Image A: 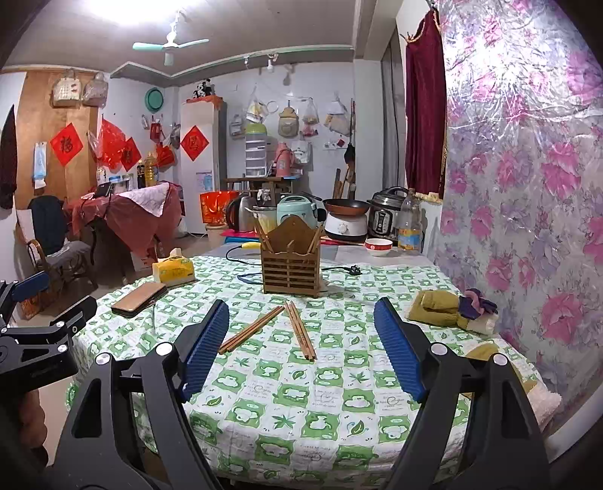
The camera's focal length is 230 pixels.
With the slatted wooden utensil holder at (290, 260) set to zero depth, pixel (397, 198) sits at 0.531 metres.
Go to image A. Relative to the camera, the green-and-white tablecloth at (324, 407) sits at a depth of 0.244 metres.
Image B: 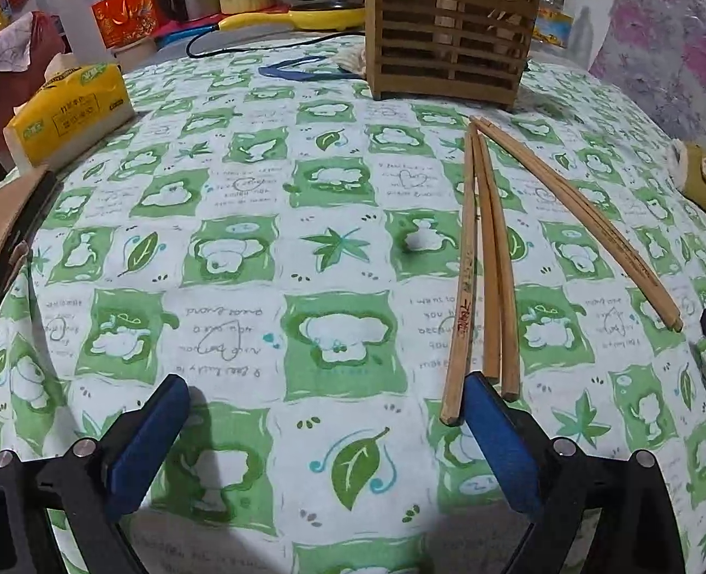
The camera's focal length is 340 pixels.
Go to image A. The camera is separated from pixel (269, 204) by 2.357 metres.
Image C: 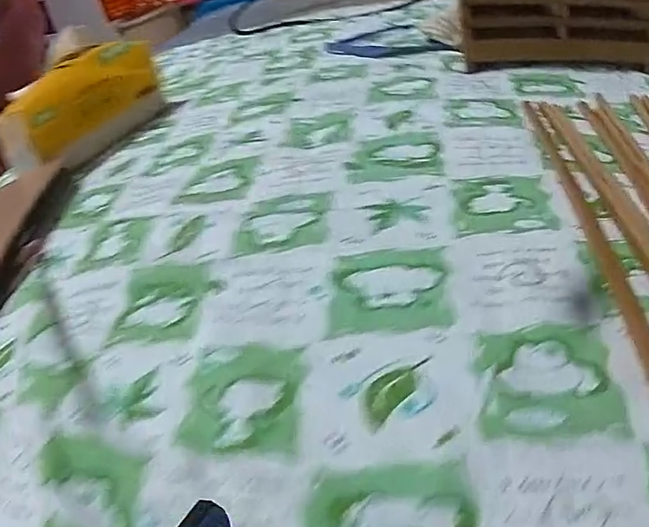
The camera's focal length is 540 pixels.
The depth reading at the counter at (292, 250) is 0.219 metres.
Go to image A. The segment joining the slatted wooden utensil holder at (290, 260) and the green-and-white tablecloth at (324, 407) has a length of 0.372 metres.
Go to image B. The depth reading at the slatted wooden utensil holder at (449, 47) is 0.220 metres.
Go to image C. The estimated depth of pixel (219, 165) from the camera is 0.300 metres.
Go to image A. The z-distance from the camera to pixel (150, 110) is 2.283 metres.
